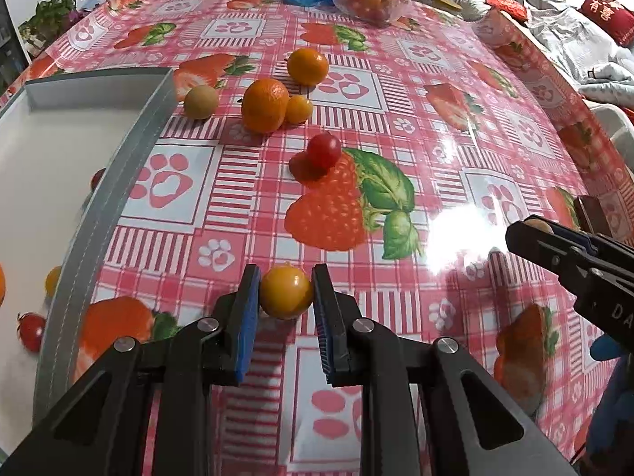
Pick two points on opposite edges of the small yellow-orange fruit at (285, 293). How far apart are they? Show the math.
Actual span: about 2.3 cm
Opposite edges: (285, 264), (285, 320)
Span in the image = 320 - 264 = 56 px
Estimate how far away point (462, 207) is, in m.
0.170
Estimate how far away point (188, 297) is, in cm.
13.0
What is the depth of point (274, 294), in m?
0.102
